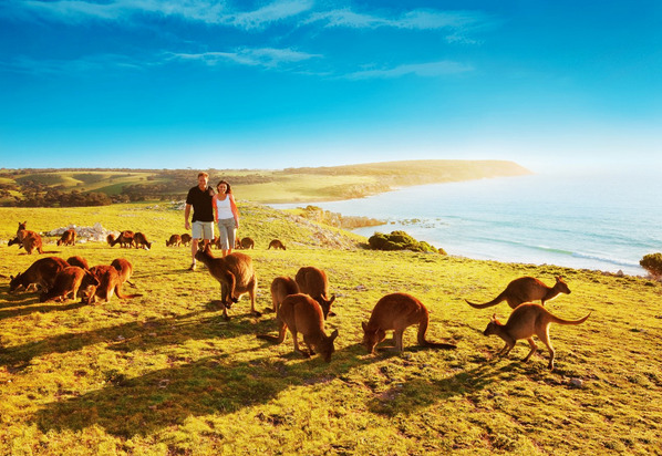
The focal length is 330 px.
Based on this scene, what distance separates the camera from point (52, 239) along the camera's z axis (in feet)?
78.4

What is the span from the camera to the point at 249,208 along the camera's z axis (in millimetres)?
51009

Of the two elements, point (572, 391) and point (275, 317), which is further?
point (275, 317)

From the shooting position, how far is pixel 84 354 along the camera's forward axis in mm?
6537

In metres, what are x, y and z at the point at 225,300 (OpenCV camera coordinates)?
(-2.82, 1.94, 8.75)

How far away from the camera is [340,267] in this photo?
1876 cm

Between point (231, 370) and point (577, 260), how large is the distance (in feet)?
179

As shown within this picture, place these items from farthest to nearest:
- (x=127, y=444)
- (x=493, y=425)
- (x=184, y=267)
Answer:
(x=184, y=267)
(x=493, y=425)
(x=127, y=444)

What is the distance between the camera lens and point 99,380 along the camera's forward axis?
5.81m

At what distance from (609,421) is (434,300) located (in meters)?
7.25

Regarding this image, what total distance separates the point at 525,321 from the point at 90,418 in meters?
8.21

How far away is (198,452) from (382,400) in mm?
3114

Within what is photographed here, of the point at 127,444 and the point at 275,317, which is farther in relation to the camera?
the point at 275,317

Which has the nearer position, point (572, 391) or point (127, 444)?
point (127, 444)

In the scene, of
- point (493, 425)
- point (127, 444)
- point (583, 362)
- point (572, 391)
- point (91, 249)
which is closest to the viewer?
point (127, 444)

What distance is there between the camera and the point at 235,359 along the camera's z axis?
692cm

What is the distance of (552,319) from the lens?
695 cm

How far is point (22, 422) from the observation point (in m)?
4.57

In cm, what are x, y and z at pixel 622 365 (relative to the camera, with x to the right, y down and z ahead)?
(702, 332, 788)

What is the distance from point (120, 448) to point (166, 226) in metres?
36.7

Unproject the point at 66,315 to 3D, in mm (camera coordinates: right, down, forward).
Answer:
(-6572, 2198, 8159)

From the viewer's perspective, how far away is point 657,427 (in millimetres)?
5639

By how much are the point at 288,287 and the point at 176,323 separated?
3.10 metres
